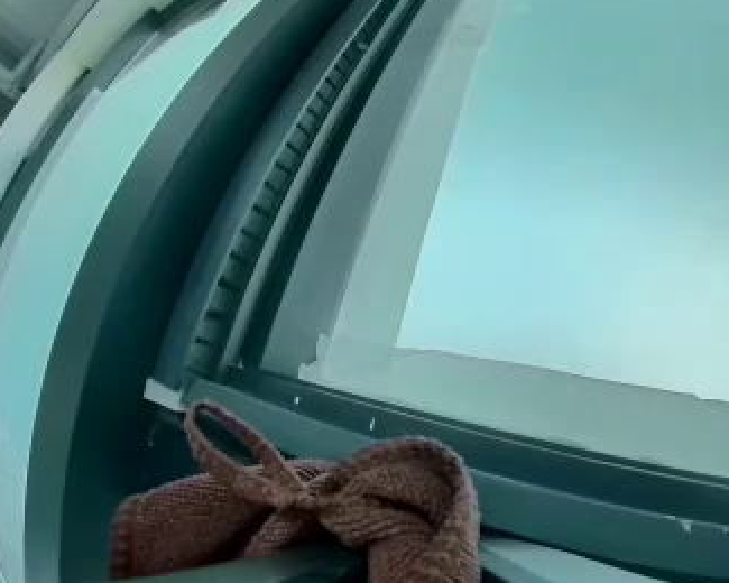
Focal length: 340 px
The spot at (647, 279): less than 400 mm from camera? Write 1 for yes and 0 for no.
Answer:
1
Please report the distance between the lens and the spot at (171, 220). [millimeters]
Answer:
176 mm
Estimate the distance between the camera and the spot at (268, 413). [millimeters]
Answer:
125 mm
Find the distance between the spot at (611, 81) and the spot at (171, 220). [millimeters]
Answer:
328 mm
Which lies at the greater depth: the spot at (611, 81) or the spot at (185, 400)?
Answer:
the spot at (611, 81)
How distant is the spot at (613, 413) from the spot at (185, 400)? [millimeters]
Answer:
207 mm
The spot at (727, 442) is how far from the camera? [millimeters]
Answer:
98 mm
